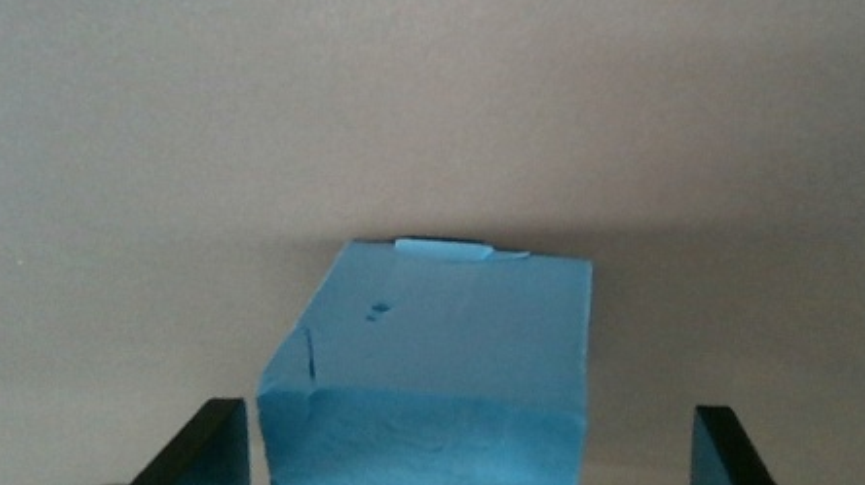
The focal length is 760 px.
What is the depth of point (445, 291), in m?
0.160
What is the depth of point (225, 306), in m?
0.193
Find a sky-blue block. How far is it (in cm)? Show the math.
Position in the image: (423, 390)
Edges: (262, 427), (583, 438)
Size in the image = √((583 - 262)² + (438 - 427)²) = 321 px
Actual size ≈ 5.5 cm
Distance = focal length × actual size / size in the image = 760 × 5.5 / 321 = 13.0 cm
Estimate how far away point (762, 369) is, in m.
0.185
